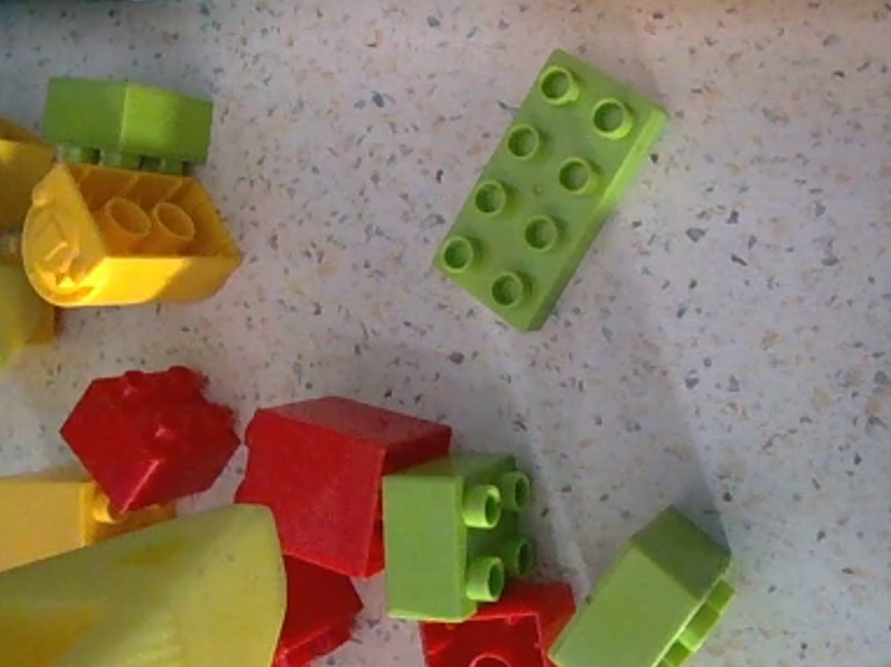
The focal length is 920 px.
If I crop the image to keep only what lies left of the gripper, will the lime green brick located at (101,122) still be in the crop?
yes
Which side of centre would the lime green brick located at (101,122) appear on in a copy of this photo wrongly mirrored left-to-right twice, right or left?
left
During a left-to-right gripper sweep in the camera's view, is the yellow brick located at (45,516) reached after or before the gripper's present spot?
before
